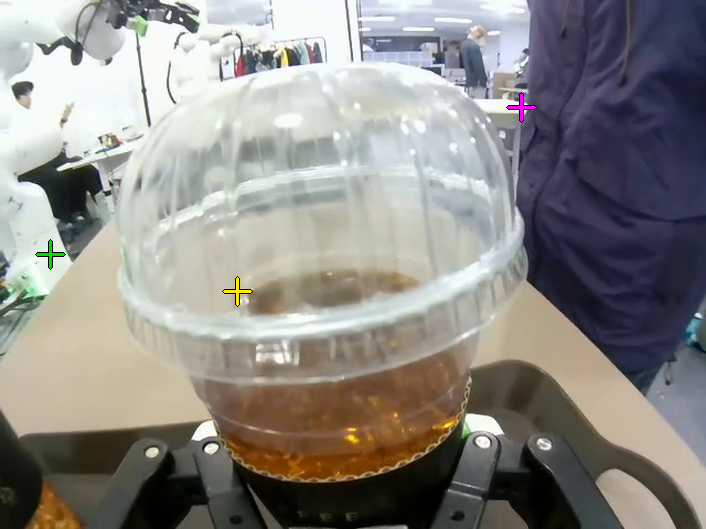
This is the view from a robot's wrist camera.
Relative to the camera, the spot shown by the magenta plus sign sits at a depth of 1.985 m.
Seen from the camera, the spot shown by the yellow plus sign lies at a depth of 0.076 m.
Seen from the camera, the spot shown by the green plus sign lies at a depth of 0.702 m.
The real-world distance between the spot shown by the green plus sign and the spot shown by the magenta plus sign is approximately 2.249 m.
